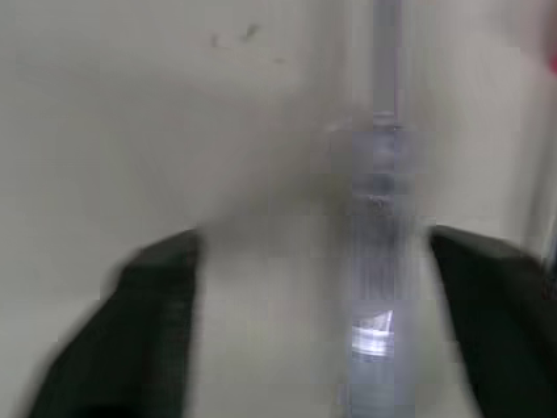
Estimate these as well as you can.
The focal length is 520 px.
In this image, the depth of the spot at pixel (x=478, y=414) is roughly 83 millimetres.
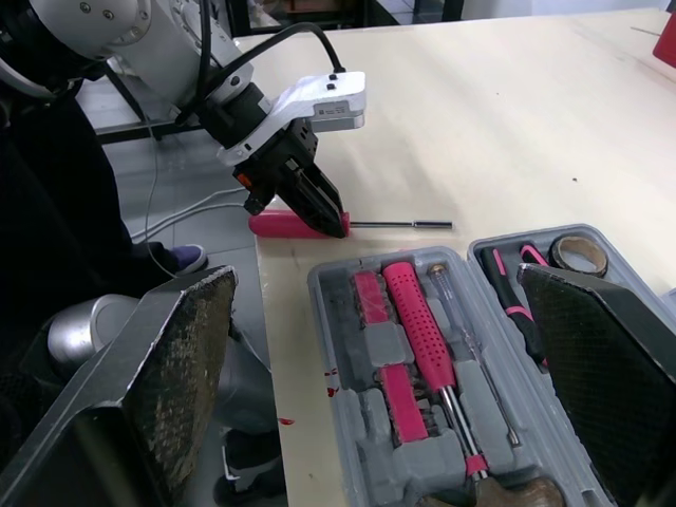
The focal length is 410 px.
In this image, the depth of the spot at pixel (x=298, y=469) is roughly 234 millimetres.
